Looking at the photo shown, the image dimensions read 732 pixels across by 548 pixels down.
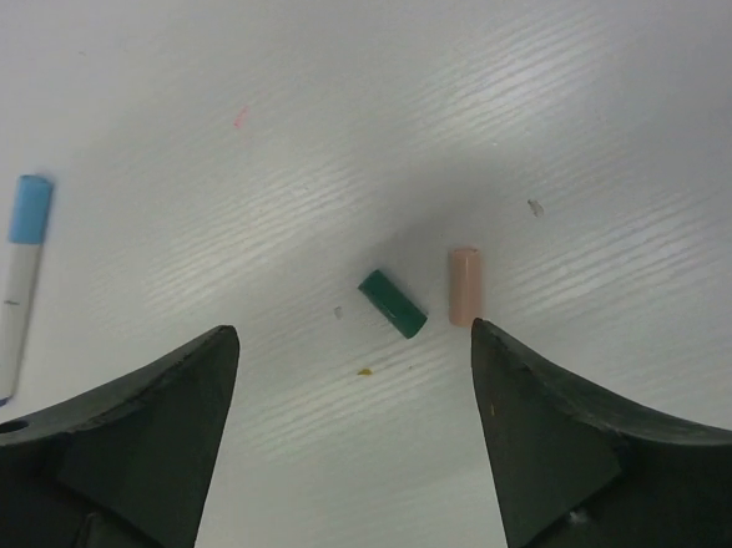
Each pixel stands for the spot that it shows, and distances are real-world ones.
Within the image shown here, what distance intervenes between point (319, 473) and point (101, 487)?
0.171 meters

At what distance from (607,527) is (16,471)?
75 mm

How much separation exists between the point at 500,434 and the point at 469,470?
115 mm

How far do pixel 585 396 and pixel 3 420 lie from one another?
29.2 centimetres

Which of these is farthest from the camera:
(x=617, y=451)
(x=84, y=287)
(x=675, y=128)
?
(x=84, y=287)

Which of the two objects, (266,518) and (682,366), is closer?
(682,366)

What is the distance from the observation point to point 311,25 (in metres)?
0.191

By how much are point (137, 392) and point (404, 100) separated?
146 mm

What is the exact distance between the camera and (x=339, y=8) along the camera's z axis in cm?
18.8

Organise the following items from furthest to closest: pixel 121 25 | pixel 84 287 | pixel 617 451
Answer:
pixel 84 287, pixel 121 25, pixel 617 451

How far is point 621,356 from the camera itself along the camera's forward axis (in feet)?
0.649

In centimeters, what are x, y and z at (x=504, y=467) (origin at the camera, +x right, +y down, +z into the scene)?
(3.2, 4.5, 11.4)

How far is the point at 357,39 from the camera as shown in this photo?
18.9cm

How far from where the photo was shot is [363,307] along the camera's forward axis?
21.2 cm

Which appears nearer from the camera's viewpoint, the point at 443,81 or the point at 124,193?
the point at 443,81

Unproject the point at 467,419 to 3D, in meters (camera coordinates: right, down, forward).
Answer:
(0.044, 0.063, 0.214)

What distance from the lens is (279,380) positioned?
226mm

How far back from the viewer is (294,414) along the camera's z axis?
0.228m

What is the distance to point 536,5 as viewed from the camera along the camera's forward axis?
176 mm

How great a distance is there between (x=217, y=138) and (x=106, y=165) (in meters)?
0.054

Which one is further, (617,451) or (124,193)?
(124,193)

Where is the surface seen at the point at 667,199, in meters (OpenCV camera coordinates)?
(0.114, -0.028, 0.183)

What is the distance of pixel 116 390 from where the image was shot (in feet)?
0.308
